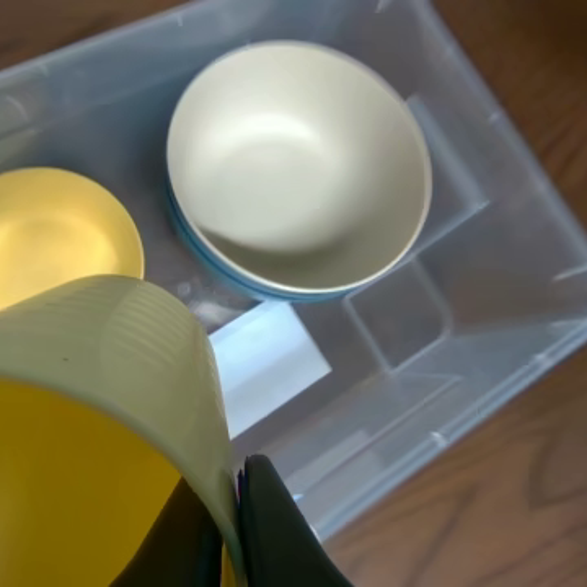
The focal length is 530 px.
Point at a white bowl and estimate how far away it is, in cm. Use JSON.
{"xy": [300, 173], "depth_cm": 37.7}
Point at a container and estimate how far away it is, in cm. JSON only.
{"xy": [434, 343], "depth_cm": 42.9}
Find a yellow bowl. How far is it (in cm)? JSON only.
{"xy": [39, 230], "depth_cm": 34.0}
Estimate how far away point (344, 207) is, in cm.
37.0
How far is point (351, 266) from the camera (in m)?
0.351
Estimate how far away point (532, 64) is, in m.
0.523
